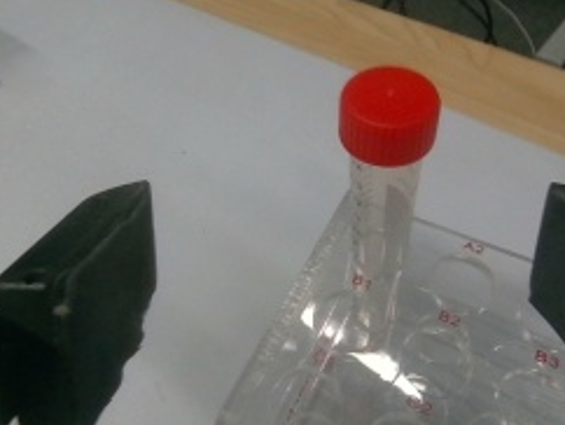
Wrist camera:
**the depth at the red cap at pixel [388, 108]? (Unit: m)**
0.101 metres.

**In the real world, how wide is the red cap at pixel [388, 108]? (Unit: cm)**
1.9 centimetres.

